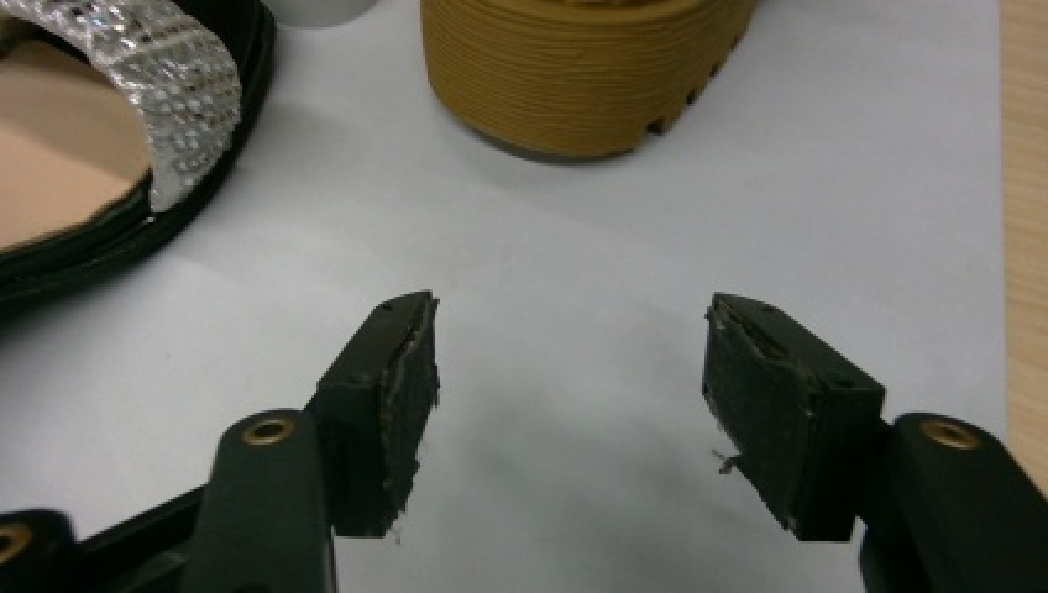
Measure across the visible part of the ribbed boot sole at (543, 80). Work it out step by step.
Physical span ≈ 8.7 cm
Edge pixels: (428, 80), (710, 80)
Span in pixels = 710 − 428 = 282 px
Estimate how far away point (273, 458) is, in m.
0.06
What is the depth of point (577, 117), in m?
0.14
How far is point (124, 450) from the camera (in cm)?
11.8
